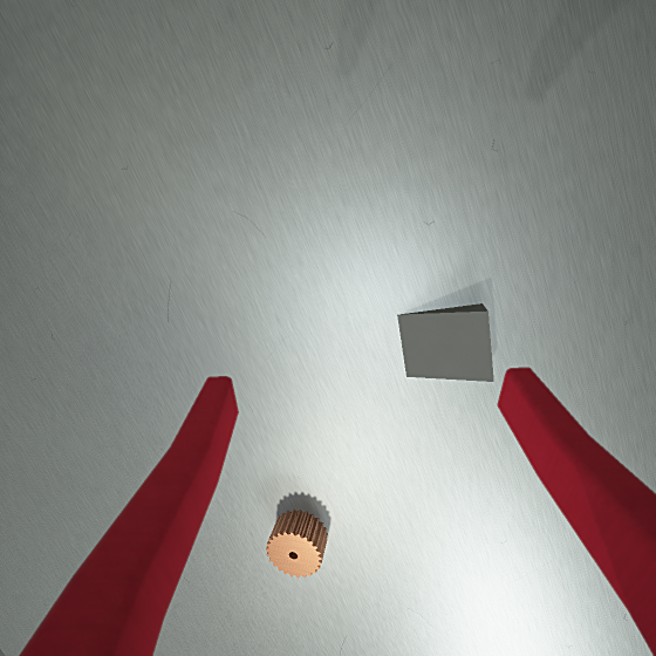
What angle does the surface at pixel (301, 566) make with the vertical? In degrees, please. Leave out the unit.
90
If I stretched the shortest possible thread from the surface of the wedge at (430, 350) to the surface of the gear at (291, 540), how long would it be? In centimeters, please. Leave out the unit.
14.3
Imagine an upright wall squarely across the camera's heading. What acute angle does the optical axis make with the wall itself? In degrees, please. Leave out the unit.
21
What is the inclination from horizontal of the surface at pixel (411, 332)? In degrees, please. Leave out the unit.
19
